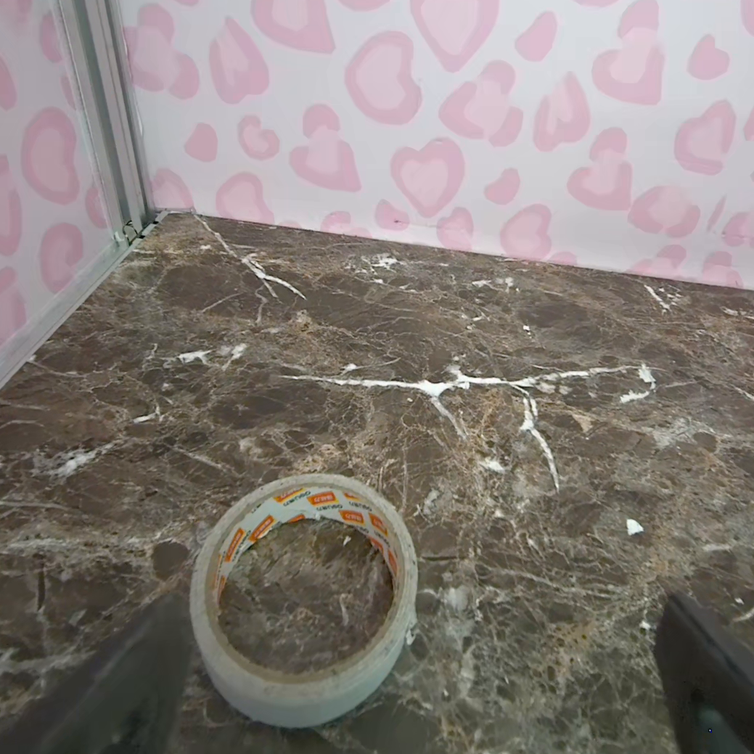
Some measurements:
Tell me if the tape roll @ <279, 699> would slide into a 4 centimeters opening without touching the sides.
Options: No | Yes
No
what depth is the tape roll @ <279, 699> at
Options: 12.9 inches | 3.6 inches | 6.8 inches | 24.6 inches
6.8 inches
